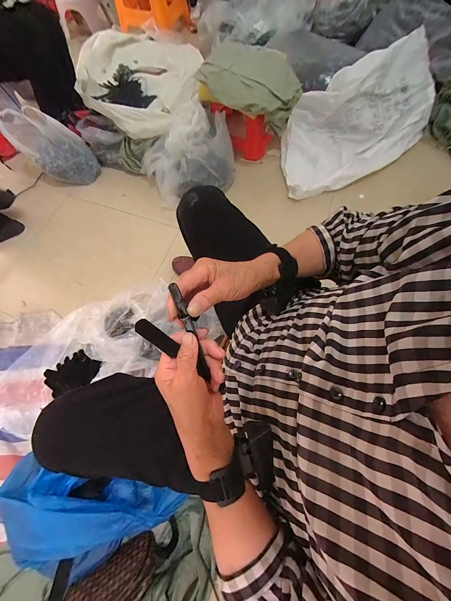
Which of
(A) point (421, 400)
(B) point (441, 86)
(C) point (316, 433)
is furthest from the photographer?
(B) point (441, 86)

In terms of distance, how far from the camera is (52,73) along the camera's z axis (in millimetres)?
1119

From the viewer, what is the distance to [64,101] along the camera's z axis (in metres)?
1.220

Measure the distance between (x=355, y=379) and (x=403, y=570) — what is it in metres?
0.123

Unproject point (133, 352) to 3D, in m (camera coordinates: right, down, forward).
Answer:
(-0.325, 0.186, 0.817)

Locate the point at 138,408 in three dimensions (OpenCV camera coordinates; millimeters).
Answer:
(-169, 209, 447)

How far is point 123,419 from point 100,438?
44mm

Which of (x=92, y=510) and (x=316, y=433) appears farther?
(x=92, y=510)

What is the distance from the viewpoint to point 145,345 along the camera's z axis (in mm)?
791

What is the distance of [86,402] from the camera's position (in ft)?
1.375

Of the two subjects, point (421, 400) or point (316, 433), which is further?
point (316, 433)

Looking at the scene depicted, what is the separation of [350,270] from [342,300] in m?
0.096

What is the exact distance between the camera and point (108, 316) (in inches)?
34.77

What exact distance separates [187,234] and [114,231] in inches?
28.67

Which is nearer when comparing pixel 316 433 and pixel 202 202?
pixel 316 433

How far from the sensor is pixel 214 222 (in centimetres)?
51.6

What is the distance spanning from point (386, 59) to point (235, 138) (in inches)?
27.82

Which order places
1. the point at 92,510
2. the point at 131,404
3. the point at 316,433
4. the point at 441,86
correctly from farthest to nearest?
the point at 441,86, the point at 92,510, the point at 131,404, the point at 316,433

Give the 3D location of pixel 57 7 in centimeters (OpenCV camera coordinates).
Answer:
(-121.0, -211.8, 166.3)

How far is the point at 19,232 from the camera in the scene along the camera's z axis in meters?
1.094

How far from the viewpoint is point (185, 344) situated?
0.860 ft

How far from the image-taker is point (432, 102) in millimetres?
1138

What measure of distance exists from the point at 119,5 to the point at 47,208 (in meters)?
1.519
